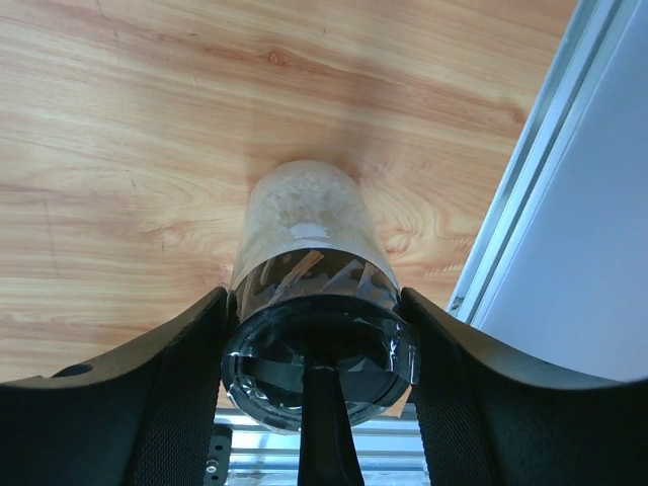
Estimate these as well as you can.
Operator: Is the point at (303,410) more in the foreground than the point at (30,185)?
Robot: yes
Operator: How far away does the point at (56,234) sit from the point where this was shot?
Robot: 8.9 inches
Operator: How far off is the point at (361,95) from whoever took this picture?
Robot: 8.2 inches
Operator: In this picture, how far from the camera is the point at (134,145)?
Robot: 8.1 inches
